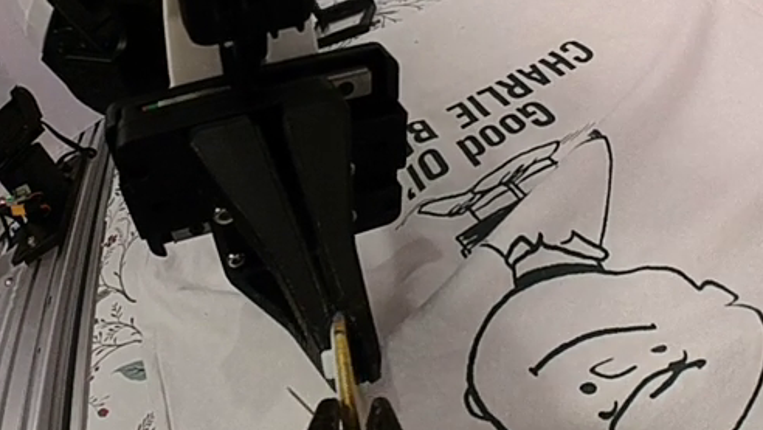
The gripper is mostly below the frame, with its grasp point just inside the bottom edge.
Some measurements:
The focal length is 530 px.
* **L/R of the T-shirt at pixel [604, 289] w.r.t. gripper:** right
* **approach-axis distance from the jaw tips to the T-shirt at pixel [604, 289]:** 3.2 inches
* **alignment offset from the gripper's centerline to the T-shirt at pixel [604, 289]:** right: 3.9 inches; down: 1.6 inches
